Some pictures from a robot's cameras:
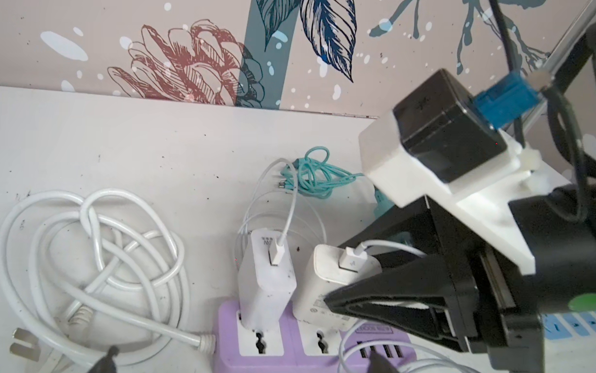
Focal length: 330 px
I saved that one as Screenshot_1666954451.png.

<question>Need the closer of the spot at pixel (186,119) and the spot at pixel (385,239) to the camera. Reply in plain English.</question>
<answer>The nearer one is the spot at pixel (385,239).</answer>
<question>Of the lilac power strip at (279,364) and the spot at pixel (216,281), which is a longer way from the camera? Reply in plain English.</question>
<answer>That's the spot at pixel (216,281).</answer>
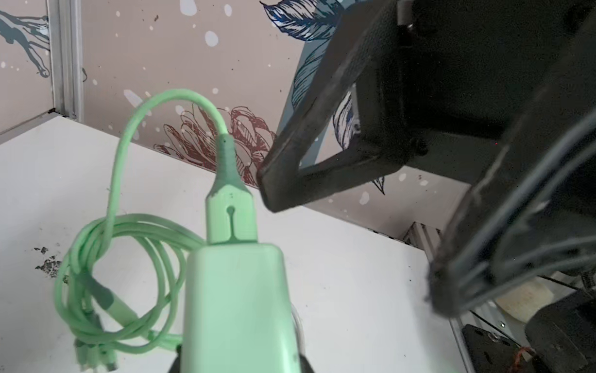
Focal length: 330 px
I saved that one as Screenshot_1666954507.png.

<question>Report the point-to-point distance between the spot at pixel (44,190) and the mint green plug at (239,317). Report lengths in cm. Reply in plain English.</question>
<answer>Estimated: 46.6 cm.</answer>
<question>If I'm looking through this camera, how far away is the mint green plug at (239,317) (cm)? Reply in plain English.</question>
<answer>The mint green plug at (239,317) sits about 7.3 cm away.</answer>
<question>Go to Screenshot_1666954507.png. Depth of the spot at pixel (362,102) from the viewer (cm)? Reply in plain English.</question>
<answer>It's roughly 13.6 cm from the lens.</answer>
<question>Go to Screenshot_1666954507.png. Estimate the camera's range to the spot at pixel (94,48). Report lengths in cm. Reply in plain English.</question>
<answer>The spot at pixel (94,48) sits about 55.3 cm away.</answer>
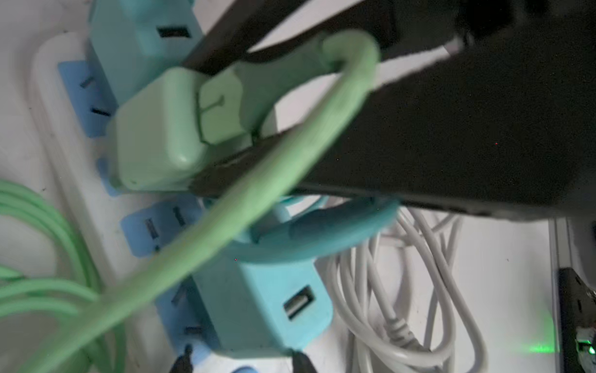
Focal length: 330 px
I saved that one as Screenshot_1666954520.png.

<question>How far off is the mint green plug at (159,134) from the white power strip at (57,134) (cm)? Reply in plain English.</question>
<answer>The distance is about 6.6 cm.</answer>
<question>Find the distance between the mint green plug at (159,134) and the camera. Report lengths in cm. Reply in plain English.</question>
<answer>The mint green plug at (159,134) sits about 8.6 cm away.</answer>
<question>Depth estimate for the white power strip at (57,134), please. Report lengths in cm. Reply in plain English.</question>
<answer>Its depth is about 11.7 cm.</answer>
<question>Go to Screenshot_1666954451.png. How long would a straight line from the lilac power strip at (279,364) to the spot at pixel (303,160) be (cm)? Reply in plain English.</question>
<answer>It's about 26.1 cm.</answer>
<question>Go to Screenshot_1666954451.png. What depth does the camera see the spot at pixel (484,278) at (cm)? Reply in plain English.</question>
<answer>Its depth is about 18.5 cm.</answer>
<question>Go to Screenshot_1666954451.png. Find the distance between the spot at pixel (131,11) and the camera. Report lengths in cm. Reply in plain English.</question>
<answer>45.1 cm.</answer>
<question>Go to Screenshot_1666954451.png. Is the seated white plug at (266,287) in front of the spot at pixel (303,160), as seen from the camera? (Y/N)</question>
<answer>Y.</answer>
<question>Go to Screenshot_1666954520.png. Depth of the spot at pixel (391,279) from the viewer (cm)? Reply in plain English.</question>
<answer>The camera is 24.8 cm from the spot at pixel (391,279).</answer>
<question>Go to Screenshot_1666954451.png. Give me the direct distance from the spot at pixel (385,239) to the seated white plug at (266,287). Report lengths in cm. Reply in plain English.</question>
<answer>The distance is about 8.2 cm.</answer>
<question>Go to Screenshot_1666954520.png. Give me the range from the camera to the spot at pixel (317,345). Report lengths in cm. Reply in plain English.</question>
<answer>That's 18.9 cm.</answer>
